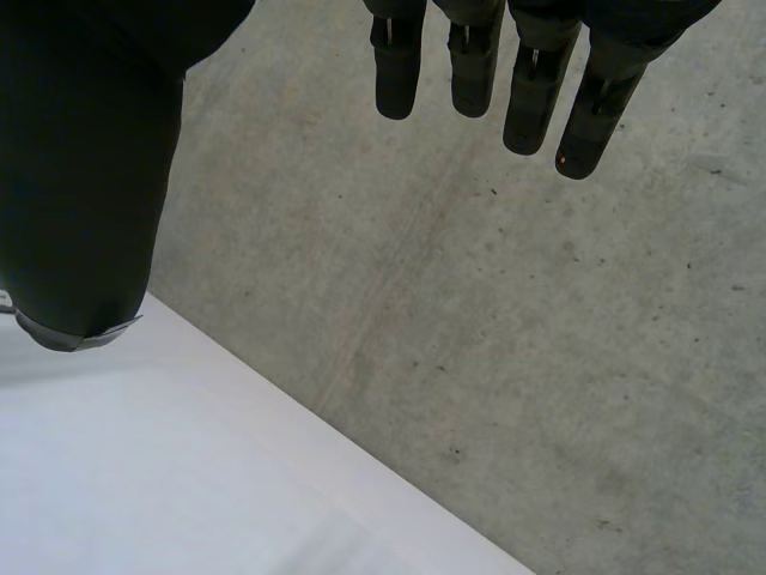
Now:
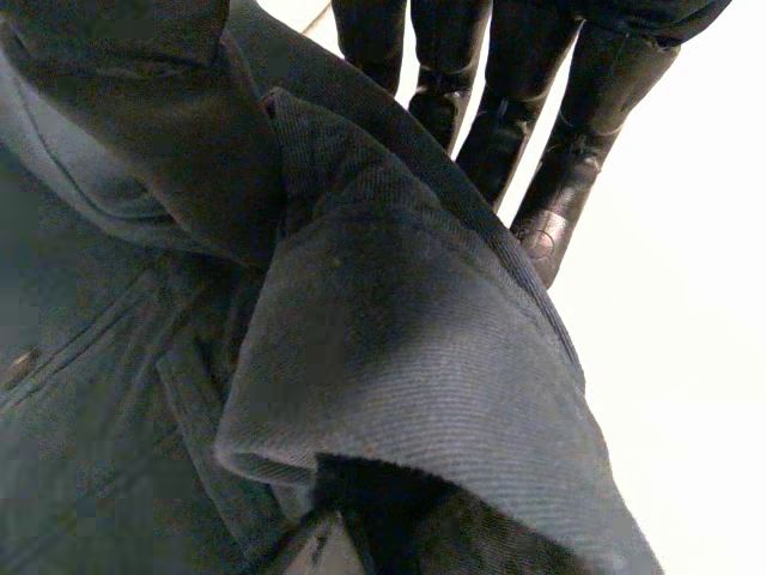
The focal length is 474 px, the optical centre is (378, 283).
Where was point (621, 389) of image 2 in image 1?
[622, 227]
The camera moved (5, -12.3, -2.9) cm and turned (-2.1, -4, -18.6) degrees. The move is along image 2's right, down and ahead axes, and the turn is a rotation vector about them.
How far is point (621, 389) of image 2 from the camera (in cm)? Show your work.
In image 1: (622, 227)
Lens distortion: small
With the camera's turn undone = (622, 227) rotated by (2.1, 4, 18.6) degrees = (674, 297)
Parallax in y = 297 - 389 = -92 px
Pixels from centre = 297 - 283 = 14 px
Depth = (focal length × move down - pixels from centre × move ahead) / parallax = (474 × (-12.3) - 14 × (-2.9)) / (-92) = (-5830.2 - (-40.6)) / (-92) = -5789.6 / (-92) = 62.9 cm
